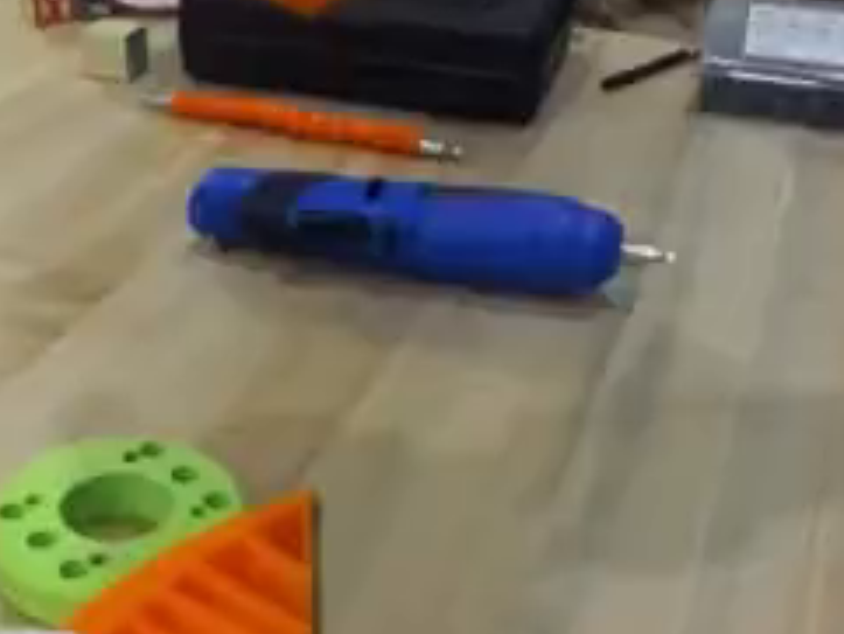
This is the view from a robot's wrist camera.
To fit around the chunky blue cylindrical screwdriver @ (x=502, y=239), the fingers should spread four centimetres.
The longest measurement of the chunky blue cylindrical screwdriver @ (x=502, y=239) is around twenty-four centimetres.
The round green disc @ (x=110, y=499) and the chunky blue cylindrical screwdriver @ (x=502, y=239) differ in depth, and the closer of them is the round green disc.
